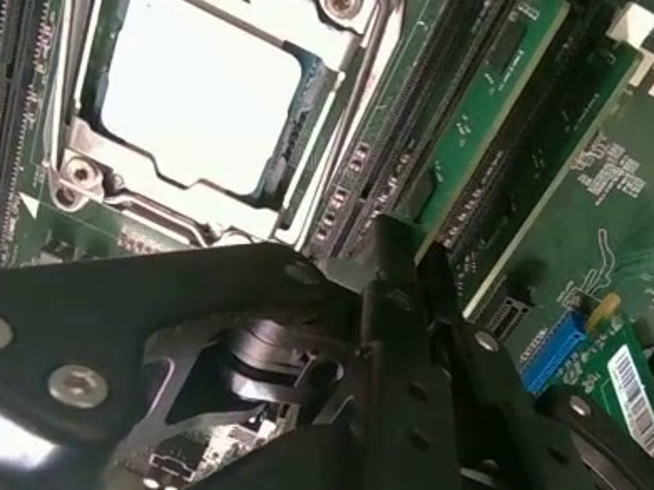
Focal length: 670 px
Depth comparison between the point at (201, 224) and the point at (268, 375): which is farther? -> The point at (201, 224).
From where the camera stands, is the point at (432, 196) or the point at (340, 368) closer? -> The point at (340, 368).
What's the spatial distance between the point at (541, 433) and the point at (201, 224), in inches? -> 4.5 inches.
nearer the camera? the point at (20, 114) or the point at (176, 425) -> The point at (176, 425).
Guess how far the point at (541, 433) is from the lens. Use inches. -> 3.8 inches.
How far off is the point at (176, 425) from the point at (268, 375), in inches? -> 0.8 inches.
